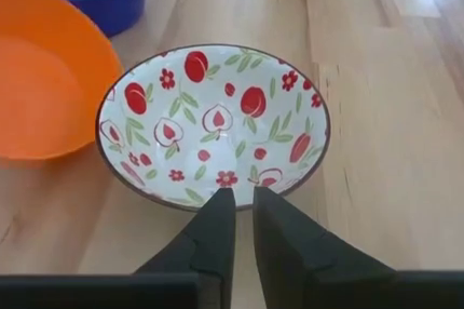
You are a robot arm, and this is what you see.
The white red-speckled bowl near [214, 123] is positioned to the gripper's left.
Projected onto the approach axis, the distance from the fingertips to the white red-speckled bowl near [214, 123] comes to 128 mm.
